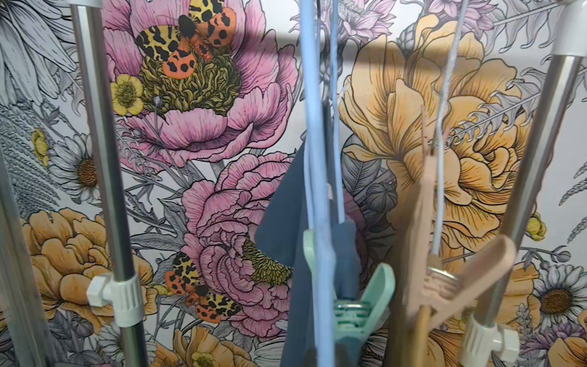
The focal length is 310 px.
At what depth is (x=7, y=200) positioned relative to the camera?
0.61 metres

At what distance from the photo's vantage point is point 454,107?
43.4 centimetres

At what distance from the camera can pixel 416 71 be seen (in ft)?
1.41

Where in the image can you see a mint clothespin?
(362, 304)

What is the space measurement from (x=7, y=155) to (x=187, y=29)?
38.9 centimetres

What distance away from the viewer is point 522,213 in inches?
9.68

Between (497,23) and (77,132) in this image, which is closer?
(497,23)

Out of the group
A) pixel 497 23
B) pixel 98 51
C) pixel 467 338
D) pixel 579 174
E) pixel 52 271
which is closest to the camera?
pixel 98 51

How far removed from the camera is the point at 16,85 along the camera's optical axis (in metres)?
0.54

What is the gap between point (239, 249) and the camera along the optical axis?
0.57 metres

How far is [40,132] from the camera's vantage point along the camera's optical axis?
561 mm

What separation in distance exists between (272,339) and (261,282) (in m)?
0.13

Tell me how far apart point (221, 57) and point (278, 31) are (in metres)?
0.09

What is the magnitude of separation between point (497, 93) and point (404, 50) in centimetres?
14.6

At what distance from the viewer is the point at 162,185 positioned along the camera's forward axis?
0.56 m

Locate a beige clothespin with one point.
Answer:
[451, 286]

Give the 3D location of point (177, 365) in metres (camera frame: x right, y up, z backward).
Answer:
(-0.242, -0.361, -0.698)

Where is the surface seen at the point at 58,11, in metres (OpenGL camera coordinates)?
(-0.337, 0.233, -0.489)

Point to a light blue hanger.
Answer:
[320,227]

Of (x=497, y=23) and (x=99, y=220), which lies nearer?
(x=497, y=23)
